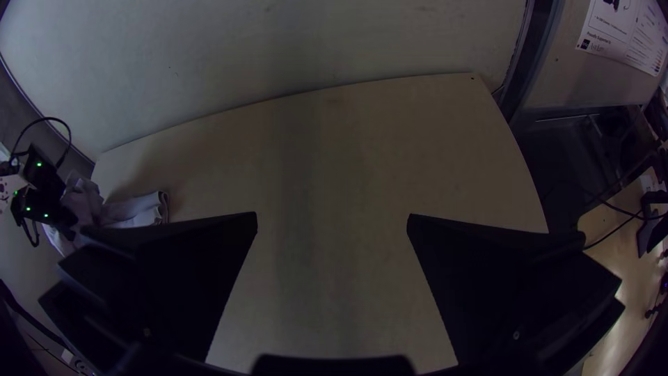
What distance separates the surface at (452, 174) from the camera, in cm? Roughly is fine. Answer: Relative to the camera, the surface at (452, 174) sits at a depth of 32 cm.
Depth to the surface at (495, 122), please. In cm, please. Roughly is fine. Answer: In this image, the depth of the surface at (495, 122) is roughly 35 cm.
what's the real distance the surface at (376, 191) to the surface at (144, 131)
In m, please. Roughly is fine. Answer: A straight line from the surface at (376, 191) to the surface at (144, 131) would be 0.66 m long.
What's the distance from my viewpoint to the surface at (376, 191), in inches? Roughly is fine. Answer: The estimated depth of the surface at (376, 191) from the camera is 13 in.
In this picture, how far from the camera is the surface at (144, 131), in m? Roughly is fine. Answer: The distance from the camera to the surface at (144, 131) is 0.54 m.
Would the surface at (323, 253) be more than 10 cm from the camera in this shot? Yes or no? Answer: Yes.
